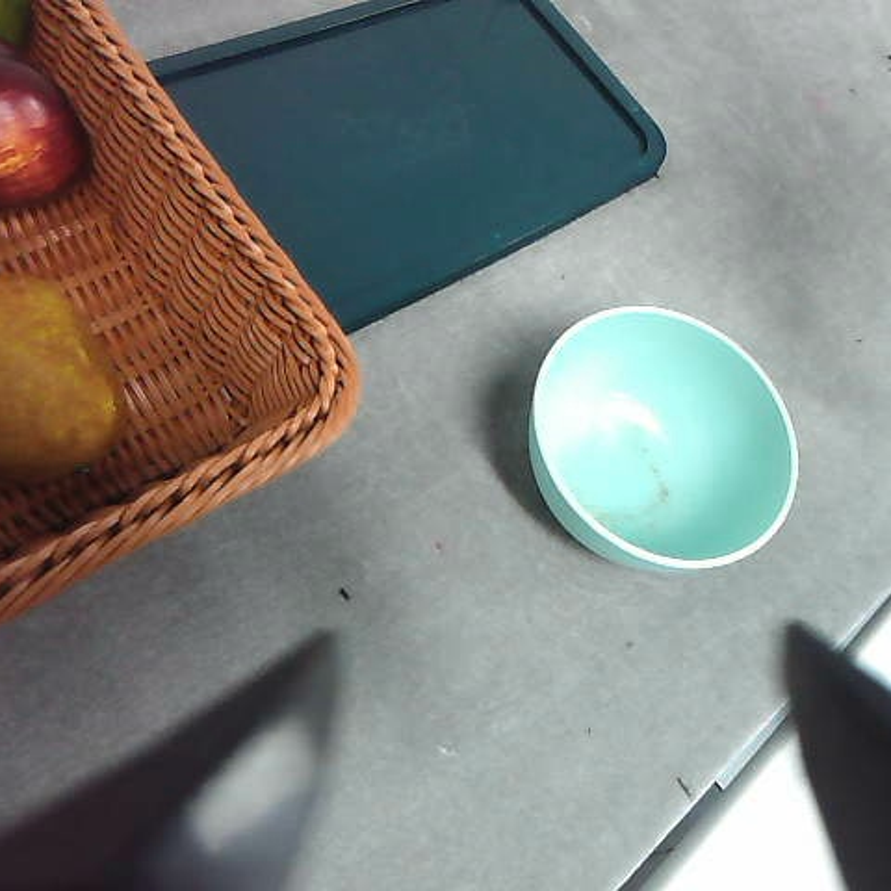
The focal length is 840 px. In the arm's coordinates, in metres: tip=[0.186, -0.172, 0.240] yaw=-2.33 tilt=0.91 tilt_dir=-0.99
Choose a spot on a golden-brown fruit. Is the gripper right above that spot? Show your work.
Golden-brown fruit: pixel (30, 383)
Spot straight below the gripper: (398, 818)
Gap right in the picture: about -0.136 m
Gap up in the picture: about 0.119 m
Picture right, in the arm's axes = (cos(yaw), sin(yaw)) = (cos(-2.33), sin(-2.33)) = (-0.688, -0.725)
Picture up, in the arm's axes = (-sin(yaw), cos(yaw)) = (0.725, -0.688)
Move = gap right * picture right + gap up * picture up = -0.136 * (-0.688, -0.725) + 0.119 * (0.725, -0.688) = (0.180, 0.017) m
Goal = tip + move = (0.186, -0.172) + (0.180, 0.017) = (0.366, -0.155) m
Distance to move = sqrt(0.180^2 + 0.017^2) = 0.181 m
Lined up (within 0.02 m)? 0.181 >= 0.02, so no
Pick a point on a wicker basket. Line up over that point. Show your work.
Wicker basket: pixel (195, 374)
Spot straight below the gripper: (398, 818)
Gap right in the picture: about -0.098 m
Gap up in the picture: about 0.160 m
Picture right, in the arm's axes = (cos(yaw), sin(yaw)) = (cos(-2.33), sin(-2.33)) = (-0.688, -0.725)
Picture up, in the arm's axes = (-sin(yaw), cos(yaw)) = (0.725, -0.688)
Move = gap right * picture right + gap up * picture up = -0.098 * (-0.688, -0.725) + 0.160 * (0.725, -0.688) = (0.183, -0.039) m
Goal = tip + move = (0.186, -0.172) + (0.183, -0.039) = (0.369, -0.211) m
Distance to move = sqrt(0.183^2 + (-0.039)^2) = 0.187 m
Already lined up (within 0.02 m)? 0.187 >= 0.02, so no
